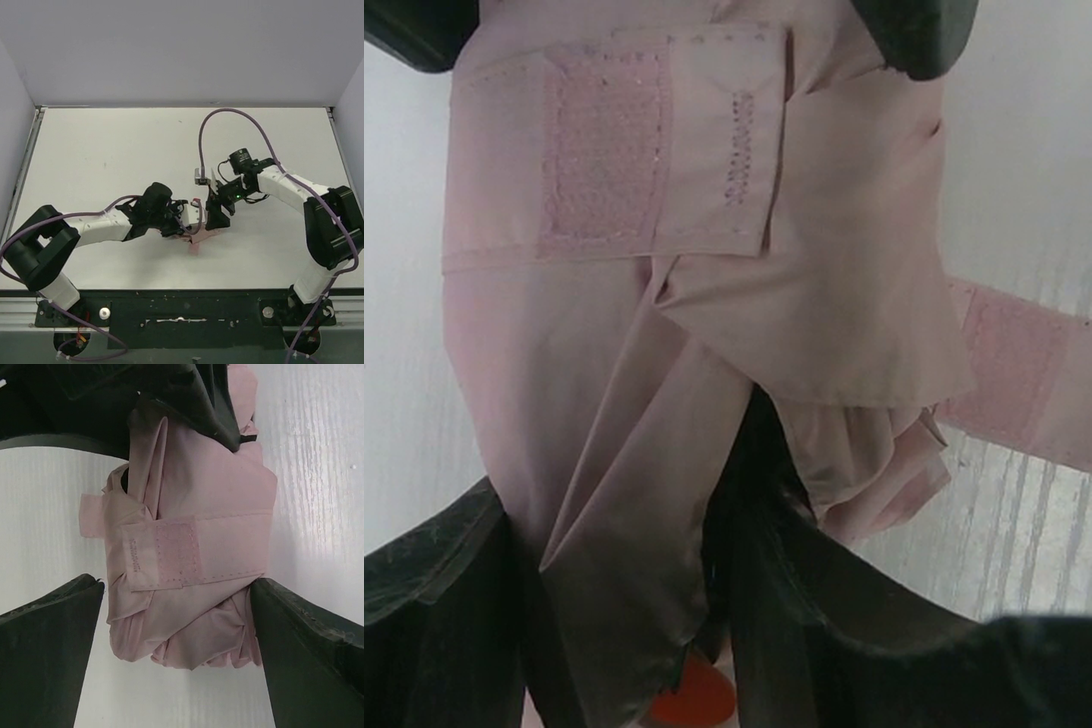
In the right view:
The velcro strap at (629, 164) is at a depth of 10.0 cm.
The distance separating the pink cloth at (646, 360) from the fingertips is 5.2 cm.
